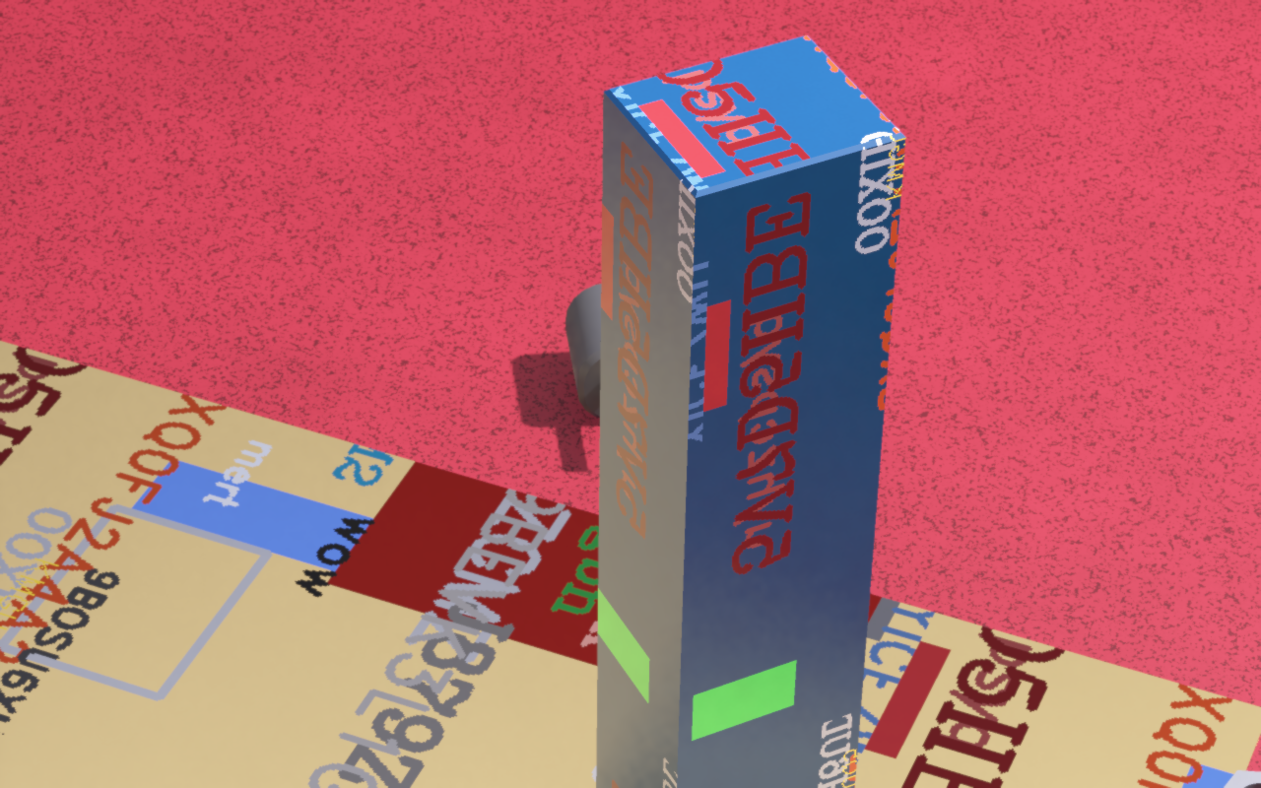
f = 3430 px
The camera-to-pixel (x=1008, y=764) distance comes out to 0.770 meters.
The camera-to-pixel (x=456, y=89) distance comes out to 0.974 meters.
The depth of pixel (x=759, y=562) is 0.656 meters.
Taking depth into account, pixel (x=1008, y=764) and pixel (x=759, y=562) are 0.139 meters apart.
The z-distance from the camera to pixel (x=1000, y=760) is 0.771 meters.
